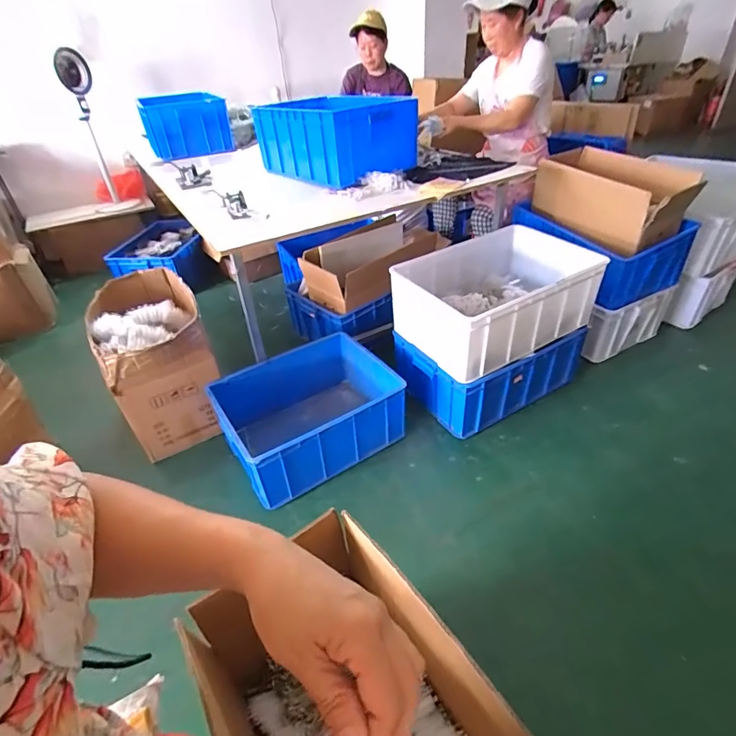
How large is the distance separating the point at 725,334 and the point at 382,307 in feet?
4.55

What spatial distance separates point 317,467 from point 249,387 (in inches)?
15.84

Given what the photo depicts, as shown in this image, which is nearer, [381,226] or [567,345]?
[567,345]

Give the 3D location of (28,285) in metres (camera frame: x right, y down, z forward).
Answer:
(-1.662, -0.405, 2.126)

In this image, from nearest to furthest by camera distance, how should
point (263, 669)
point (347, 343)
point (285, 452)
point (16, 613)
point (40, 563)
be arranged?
point (16, 613), point (40, 563), point (263, 669), point (285, 452), point (347, 343)

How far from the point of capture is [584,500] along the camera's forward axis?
1.26 m

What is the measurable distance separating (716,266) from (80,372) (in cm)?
276.2

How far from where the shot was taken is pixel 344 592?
0.839 feet

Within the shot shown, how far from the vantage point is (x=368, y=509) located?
1242 mm

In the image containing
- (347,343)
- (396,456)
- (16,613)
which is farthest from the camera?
(347,343)

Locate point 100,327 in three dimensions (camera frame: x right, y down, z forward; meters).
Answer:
(-0.815, -0.124, 1.321)

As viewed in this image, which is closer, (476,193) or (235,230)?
(235,230)

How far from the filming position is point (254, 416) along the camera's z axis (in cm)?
158.8

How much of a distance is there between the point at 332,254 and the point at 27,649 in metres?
1.77

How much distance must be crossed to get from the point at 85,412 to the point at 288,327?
3.278 feet

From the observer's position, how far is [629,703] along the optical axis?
2.722ft

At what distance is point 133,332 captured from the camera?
134.1 centimetres

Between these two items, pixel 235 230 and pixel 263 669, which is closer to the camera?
pixel 263 669

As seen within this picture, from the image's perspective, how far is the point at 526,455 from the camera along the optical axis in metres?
1.41

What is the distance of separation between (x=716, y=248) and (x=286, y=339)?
6.024 feet

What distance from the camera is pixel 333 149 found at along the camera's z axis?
5.203 feet

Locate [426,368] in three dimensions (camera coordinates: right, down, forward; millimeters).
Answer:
(201, 1, 1476)

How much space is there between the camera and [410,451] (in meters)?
1.42
